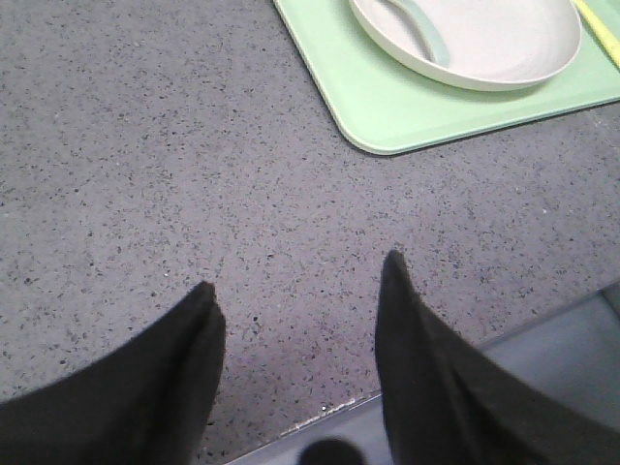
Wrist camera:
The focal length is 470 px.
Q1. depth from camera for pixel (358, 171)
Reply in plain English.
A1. I'd say 34.6cm.

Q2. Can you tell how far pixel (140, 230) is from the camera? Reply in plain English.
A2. Close to 29.3cm.

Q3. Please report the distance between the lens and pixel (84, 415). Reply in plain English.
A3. About 6.6cm from the camera.

